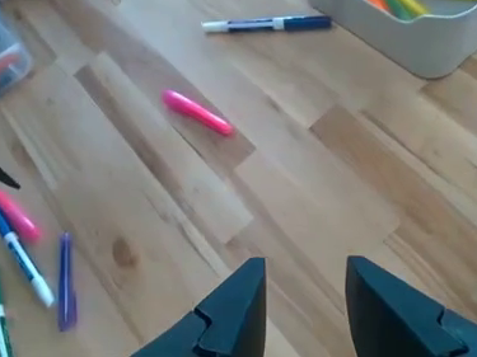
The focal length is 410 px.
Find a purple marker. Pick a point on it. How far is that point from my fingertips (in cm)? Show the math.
Where the fingertips would meet: at (310, 272), depth ≈ 10.9 cm
Purple marker: at (66, 309), depth ≈ 35.3 cm
Forward = object depth - fingertip depth = 35.3 - 10.9 = 24.4 cm
Right of the fingertips ≈ -18.6 cm
Down from the fingertips ≈ 7.4 cm
Distance = √(forward² + right² + down²) = √(24.4² + (-18.6)² + 7.4²) = 31.6 cm
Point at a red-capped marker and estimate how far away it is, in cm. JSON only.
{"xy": [182, 106], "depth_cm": 40.2}
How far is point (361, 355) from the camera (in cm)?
9.1
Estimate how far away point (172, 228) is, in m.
0.364
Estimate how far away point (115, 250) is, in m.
0.368
